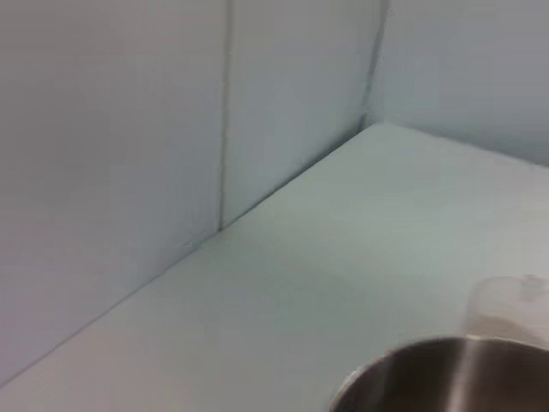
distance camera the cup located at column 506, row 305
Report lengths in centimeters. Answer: 48.1
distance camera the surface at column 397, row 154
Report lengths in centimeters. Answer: 71.1
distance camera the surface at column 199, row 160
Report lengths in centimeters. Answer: 47.4
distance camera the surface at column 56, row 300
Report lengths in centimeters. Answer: 39.4
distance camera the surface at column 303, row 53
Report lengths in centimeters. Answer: 56.3
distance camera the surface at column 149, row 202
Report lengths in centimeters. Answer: 43.7
